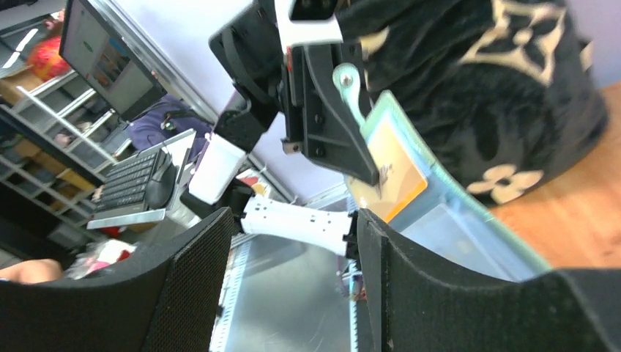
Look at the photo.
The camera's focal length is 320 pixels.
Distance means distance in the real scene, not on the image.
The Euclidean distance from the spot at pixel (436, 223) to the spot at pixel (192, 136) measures 563 mm.
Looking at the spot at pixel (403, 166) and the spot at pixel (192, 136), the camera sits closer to the spot at pixel (403, 166).
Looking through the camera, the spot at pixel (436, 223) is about 199 mm away.
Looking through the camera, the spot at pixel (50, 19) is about 3710 mm away.
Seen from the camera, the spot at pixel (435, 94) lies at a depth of 472 mm.
